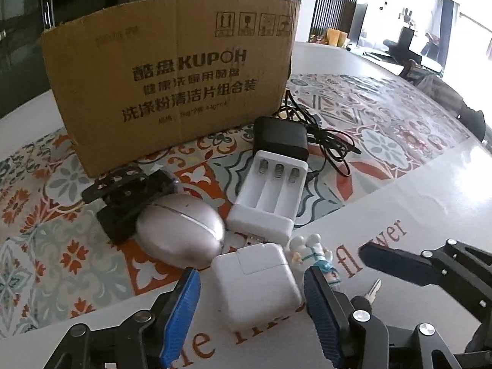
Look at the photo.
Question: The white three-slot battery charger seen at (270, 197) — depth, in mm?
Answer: I'd say 181 mm.

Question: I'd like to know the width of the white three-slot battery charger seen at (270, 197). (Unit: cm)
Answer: I'd say 4.7 cm.

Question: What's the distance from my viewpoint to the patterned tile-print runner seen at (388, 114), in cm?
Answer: It's 34.5 cm away.

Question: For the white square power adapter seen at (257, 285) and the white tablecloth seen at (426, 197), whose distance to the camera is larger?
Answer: That's the white tablecloth.

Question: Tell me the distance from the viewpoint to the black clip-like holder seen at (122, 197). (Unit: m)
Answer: 0.147 m, roughly.

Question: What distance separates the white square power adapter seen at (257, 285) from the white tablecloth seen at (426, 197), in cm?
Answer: My estimate is 23.6 cm.

